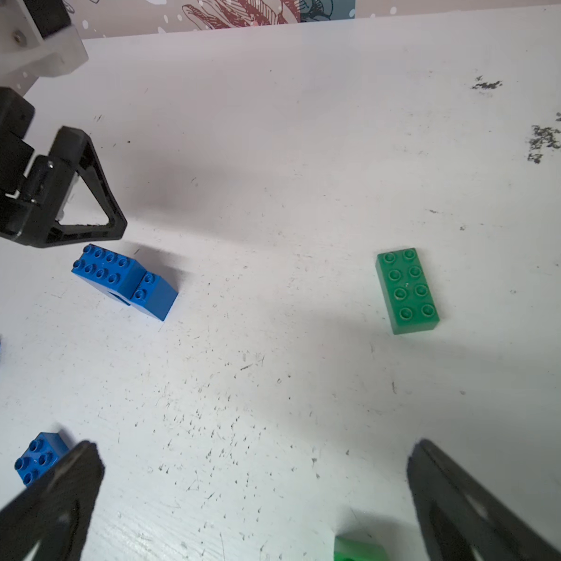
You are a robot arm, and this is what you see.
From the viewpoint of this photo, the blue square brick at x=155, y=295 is 11.9in away.
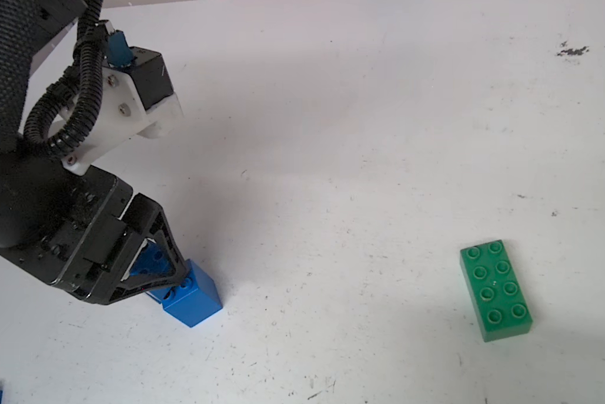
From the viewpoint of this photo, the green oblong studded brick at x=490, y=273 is 11.3in away.
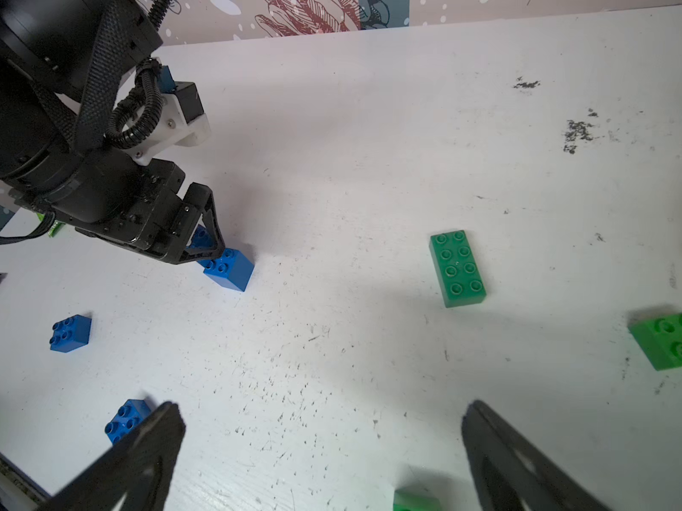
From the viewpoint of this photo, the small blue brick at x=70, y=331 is 13.3in away.
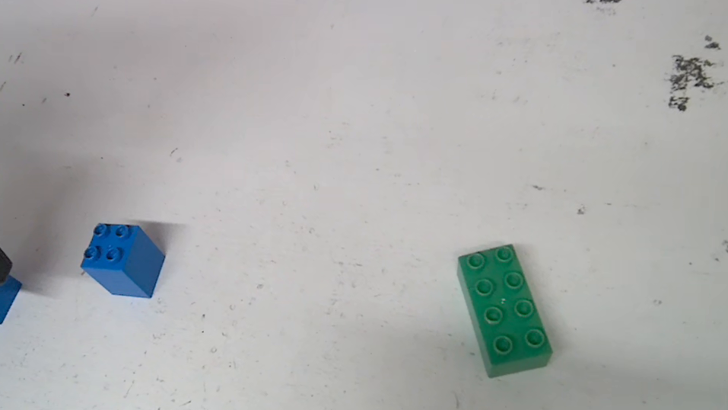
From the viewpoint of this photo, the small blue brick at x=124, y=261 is 12.8in away.
